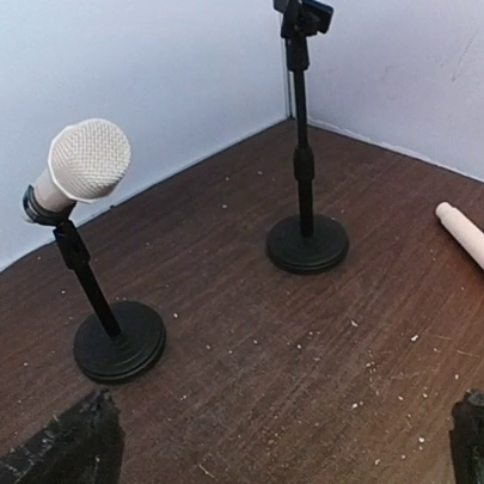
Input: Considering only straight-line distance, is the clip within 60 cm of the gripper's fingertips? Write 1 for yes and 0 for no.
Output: 1
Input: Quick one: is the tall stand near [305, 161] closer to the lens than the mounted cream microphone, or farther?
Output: farther
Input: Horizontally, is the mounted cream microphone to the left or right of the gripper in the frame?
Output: left
